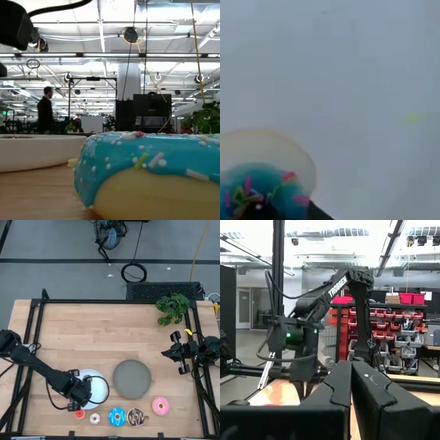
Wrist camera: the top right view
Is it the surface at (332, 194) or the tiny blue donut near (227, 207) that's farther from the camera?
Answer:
the surface at (332, 194)
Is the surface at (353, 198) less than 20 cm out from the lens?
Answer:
yes
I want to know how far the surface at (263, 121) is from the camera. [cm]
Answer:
13 cm
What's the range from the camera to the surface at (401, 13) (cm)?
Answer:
14 cm
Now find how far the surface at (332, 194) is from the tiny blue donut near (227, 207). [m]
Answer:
0.05 m
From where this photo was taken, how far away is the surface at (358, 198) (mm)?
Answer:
144 mm
